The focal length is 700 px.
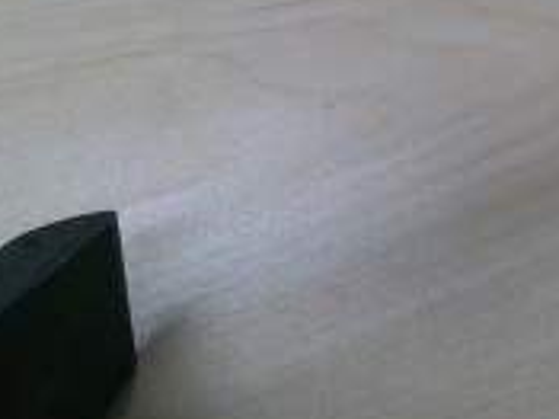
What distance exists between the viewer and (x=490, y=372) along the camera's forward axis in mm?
100

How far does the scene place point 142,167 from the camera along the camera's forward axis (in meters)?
0.12

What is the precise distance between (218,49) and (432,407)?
7.4cm

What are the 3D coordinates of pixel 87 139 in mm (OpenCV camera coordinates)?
(-32, -12, 125)

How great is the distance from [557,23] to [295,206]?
62 mm

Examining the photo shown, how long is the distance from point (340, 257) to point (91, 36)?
0.06 m

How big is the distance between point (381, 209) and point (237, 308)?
2.8 cm

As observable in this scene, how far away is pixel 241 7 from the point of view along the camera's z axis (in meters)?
0.13

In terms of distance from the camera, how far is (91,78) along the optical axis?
0.13 m

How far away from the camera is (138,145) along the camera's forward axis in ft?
0.41

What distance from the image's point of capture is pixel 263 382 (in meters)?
0.10

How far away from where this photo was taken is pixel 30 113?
128 mm

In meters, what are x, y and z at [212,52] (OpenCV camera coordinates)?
(-0.012, -0.029, 0.130)

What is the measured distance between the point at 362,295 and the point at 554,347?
30 millimetres

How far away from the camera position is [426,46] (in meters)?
0.13

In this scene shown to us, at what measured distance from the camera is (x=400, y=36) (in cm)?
12.8

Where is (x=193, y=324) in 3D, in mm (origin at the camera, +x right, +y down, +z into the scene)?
(-12, 17, 107)

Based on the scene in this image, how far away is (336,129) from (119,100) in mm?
39
